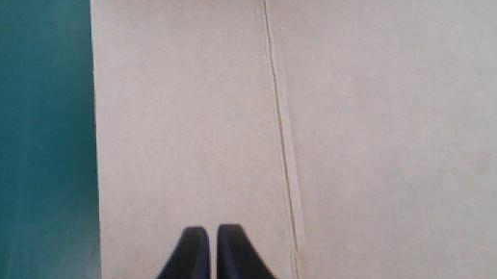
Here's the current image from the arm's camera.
(1) Left or right of the gripper: the box seen at (183, 121)?
Solution: left
(2) If we only count the gripper's forward direction, how far is the box seen at (183, 121) from the fingertips?
Solution: 16.1 cm
